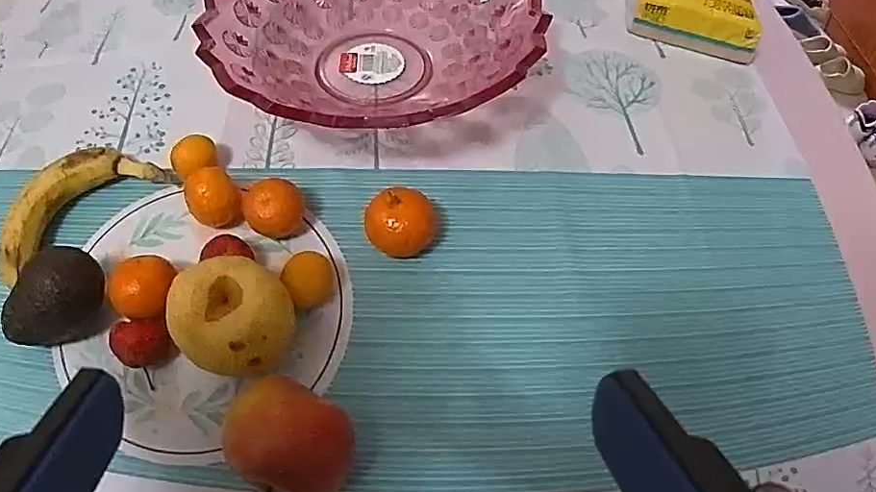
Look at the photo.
Query: From the camera's view, to catch the banana @ (x=86, y=170) before it topples sideways into the tangerine @ (x=401, y=217), put the support on its right or left side?
[1] right
[2] left
Result: [1]
Query: For a person standing where the camera is and facing the same way, which hand, left or right, is nearer to the banana @ (x=86, y=170)?
[1] right
[2] left
Result: [2]
Query: A hand reaching in from which edge of the photo is more likely to knock the plate @ (x=176, y=405), right or left?
[1] right
[2] left
Result: [2]
Query: In standard image coordinates, is the x value of the plate @ (x=176, y=405) less than half the image width?
[1] yes
[2] no
Result: [1]
